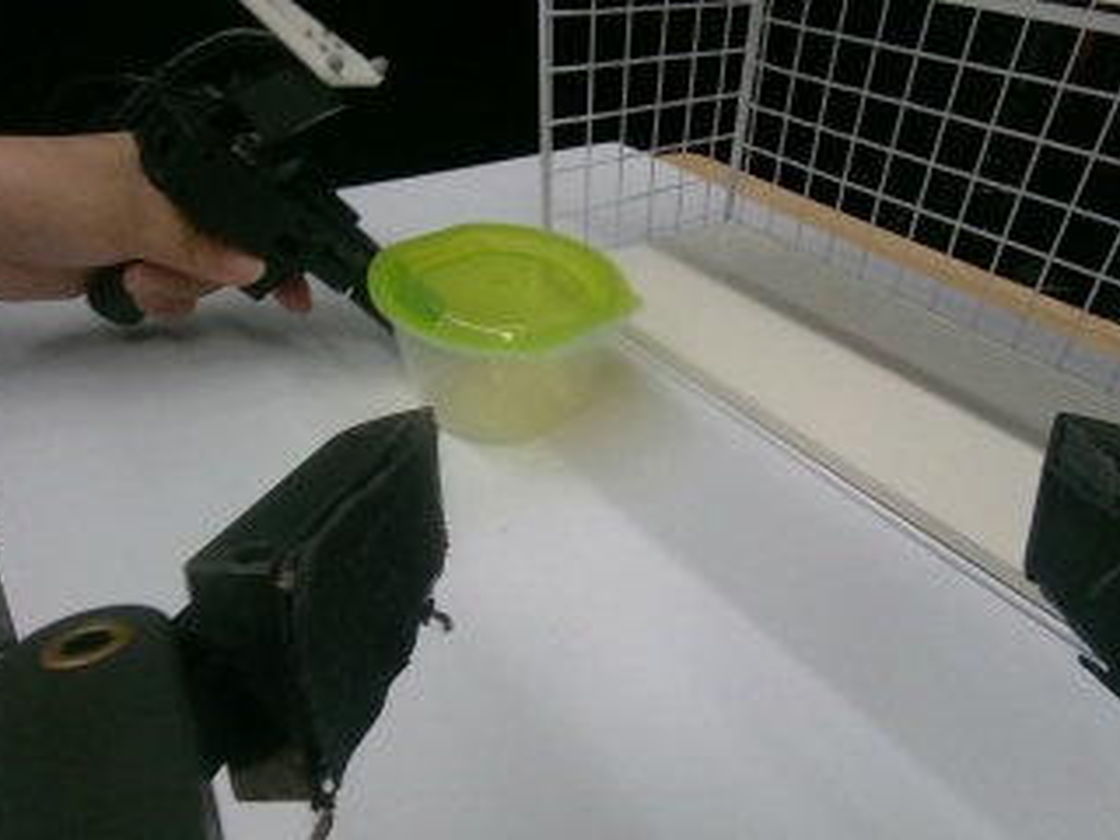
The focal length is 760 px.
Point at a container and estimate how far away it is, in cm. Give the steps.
Location: (505, 302)
Endpoints: (402, 367), (617, 274)
Span in the image = sqrt((617 - 402)**2 + (367 - 274)**2) = 234 px
True span ~ 10.2 cm
Depth = focal length * true span / span in the image = 760 * 10.2 / 234 = 33.1 cm
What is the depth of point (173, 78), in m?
0.304
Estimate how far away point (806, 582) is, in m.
0.281
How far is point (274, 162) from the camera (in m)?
0.319
